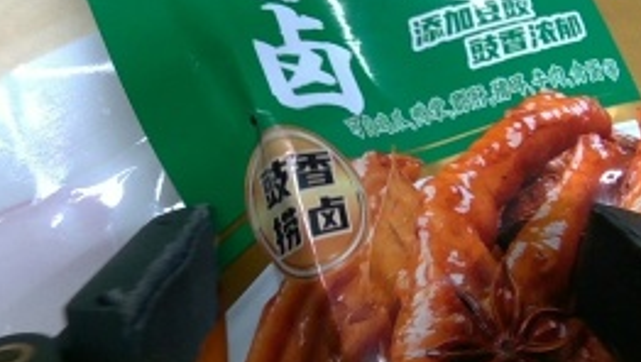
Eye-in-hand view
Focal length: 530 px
Out of the spot at (319, 96) and the spot at (69, 40), which one is the farther away?
=> The spot at (69, 40)
What's the camera depth reading for the spot at (593, 355)?
=> 9.0 cm
How far is it from the spot at (319, 96) over to the spot at (466, 152)?
=> 2.9 cm
How much more distant than the spot at (331, 287) is the spot at (18, 228)?
=> 3.3 cm
